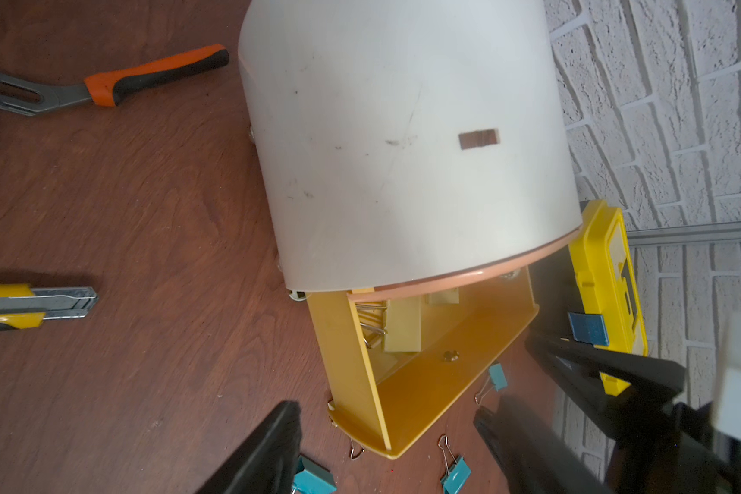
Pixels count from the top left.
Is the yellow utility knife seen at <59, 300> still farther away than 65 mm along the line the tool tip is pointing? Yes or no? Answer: yes
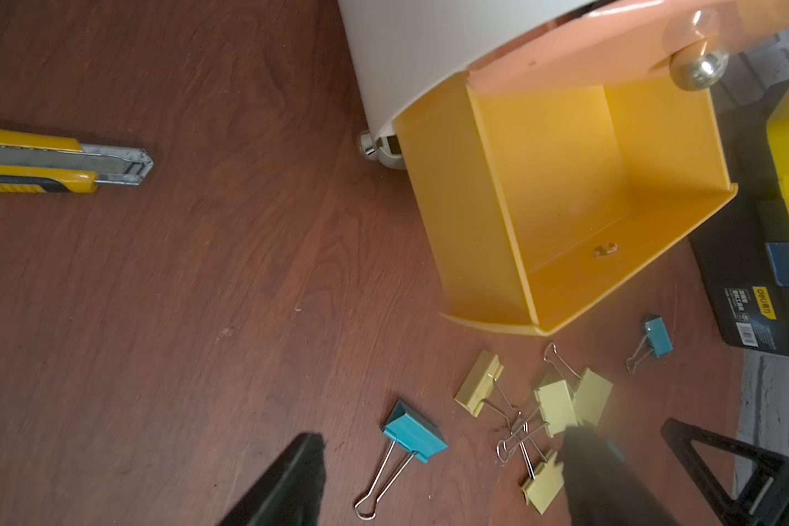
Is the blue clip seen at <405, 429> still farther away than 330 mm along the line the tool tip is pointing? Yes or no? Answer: no
